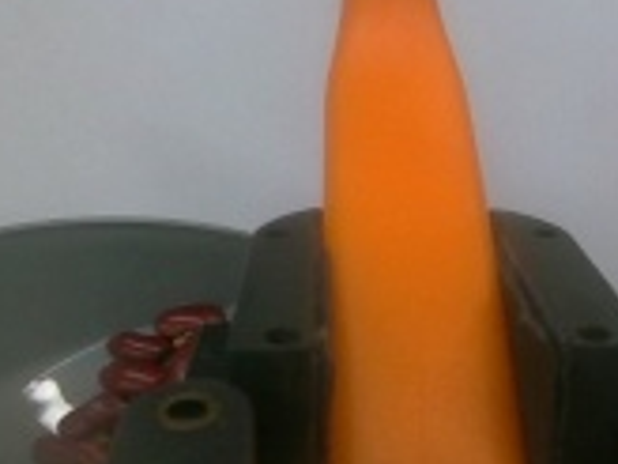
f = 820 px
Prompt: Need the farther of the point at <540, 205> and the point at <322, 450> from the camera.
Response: The point at <540, 205>.

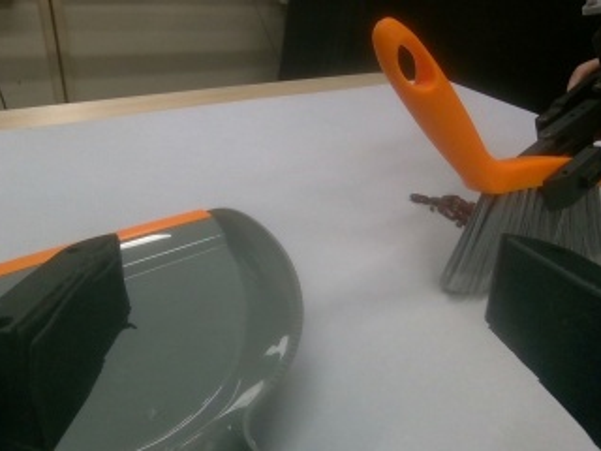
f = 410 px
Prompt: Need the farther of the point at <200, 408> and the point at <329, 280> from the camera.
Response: The point at <329, 280>.

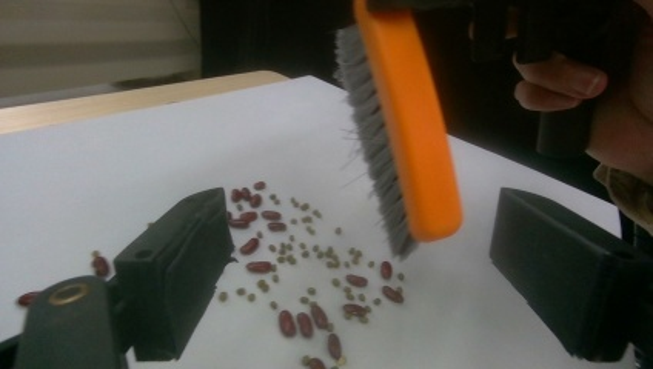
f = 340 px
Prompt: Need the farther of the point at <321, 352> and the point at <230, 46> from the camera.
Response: The point at <230, 46>.

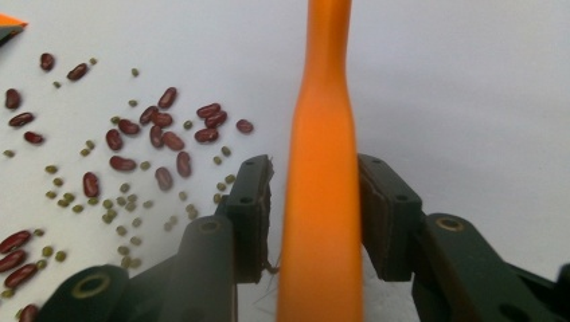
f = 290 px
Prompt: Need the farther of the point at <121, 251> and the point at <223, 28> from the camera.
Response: The point at <223, 28>.

